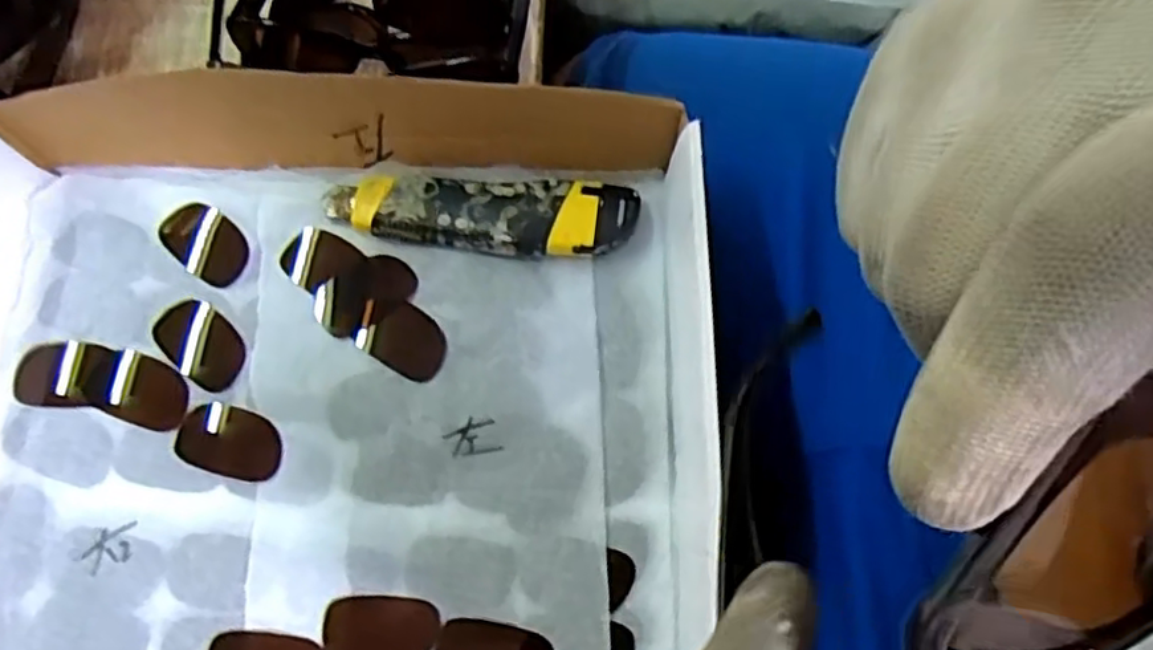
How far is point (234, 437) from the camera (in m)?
0.39
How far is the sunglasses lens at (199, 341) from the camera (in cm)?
40.8
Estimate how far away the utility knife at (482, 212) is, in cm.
41.8
